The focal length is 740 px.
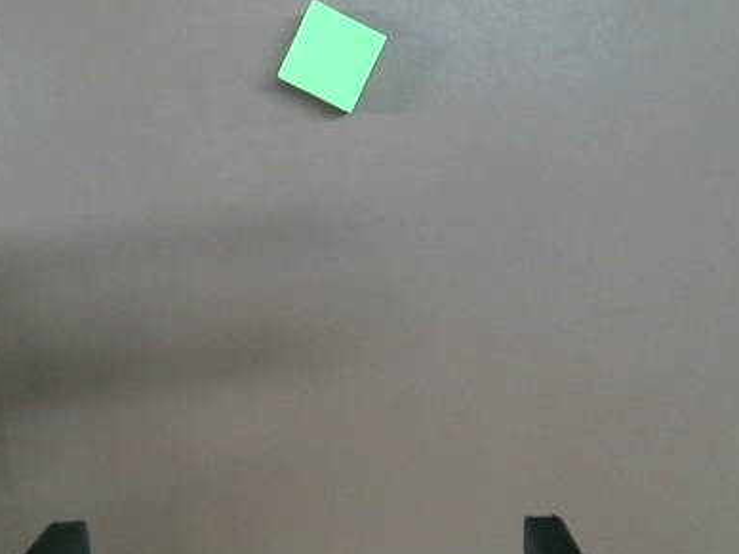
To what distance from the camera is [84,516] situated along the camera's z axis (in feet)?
2.22

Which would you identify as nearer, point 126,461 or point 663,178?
point 663,178

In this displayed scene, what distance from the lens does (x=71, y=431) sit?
657 mm

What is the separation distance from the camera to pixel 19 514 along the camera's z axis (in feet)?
2.21

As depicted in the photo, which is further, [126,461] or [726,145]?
[126,461]

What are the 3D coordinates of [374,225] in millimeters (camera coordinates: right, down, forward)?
(4, -44, 620)

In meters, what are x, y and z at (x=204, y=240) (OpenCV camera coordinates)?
(-0.139, -0.031, 0.620)

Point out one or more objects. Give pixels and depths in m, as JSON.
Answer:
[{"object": "green cube", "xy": [332, 56], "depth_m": 0.531}]

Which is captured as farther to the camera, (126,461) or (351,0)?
(126,461)

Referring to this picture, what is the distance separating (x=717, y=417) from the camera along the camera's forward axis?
667 millimetres

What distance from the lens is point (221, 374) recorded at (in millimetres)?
648

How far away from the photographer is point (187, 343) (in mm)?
641

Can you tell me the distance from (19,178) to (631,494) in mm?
606

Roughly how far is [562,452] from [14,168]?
1.757 feet

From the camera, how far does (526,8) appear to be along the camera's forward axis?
583 mm

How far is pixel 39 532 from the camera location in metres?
0.68

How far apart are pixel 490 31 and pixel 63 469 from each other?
1.748 feet

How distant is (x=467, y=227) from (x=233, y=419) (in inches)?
10.52
